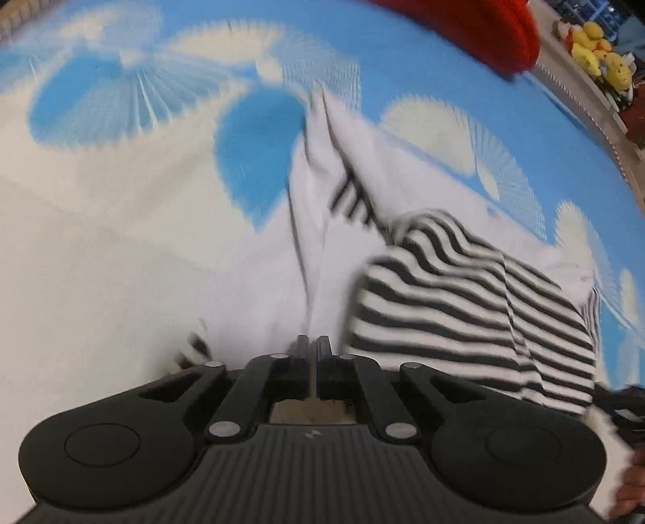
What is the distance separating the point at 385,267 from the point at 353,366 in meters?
0.119

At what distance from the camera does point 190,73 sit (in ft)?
0.771

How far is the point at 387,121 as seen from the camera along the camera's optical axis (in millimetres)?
279

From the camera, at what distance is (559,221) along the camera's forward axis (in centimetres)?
32.8

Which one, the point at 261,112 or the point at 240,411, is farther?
the point at 261,112

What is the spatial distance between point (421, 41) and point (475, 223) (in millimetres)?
379

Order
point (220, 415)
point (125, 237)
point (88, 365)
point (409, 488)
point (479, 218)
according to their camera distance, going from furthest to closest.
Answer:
point (479, 218)
point (125, 237)
point (88, 365)
point (220, 415)
point (409, 488)

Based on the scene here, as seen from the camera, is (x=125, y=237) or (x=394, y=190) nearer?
(x=125, y=237)

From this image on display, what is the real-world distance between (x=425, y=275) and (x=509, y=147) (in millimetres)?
301

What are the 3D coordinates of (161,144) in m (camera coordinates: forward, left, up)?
(0.204, 0.126, 0.103)

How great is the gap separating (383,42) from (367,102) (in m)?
0.185

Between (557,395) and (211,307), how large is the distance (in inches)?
13.39

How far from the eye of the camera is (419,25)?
16.52 inches

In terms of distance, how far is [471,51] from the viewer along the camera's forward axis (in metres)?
0.440

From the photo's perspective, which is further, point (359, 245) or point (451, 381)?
point (359, 245)

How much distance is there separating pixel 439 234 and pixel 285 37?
0.305 meters

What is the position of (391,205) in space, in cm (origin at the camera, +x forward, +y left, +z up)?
(22.3, -5.8, 5.1)

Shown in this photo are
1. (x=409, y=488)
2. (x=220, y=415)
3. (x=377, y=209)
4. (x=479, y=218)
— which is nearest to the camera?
(x=409, y=488)

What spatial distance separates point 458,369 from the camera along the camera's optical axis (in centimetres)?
18.6

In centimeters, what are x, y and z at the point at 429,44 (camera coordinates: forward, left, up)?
(39.1, -20.1, 40.6)

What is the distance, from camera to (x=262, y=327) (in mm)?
182

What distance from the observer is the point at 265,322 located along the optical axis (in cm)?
18.4

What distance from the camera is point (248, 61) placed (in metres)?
0.258
